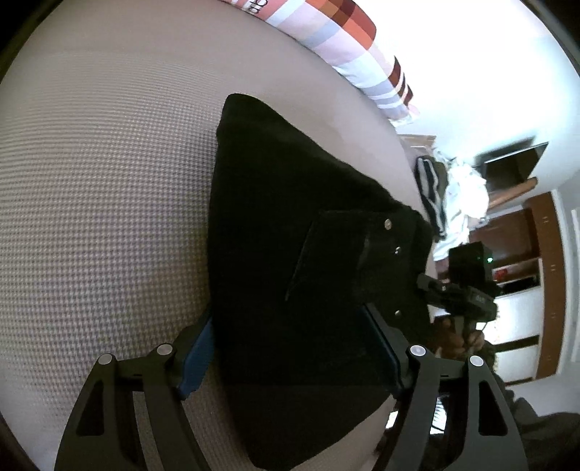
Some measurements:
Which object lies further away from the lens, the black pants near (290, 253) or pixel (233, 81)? pixel (233, 81)
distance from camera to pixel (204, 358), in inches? 3.2
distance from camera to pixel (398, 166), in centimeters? 48.3
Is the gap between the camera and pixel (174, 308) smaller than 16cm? yes
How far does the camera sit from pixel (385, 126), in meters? 0.523
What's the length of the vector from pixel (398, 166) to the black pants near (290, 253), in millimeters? 491
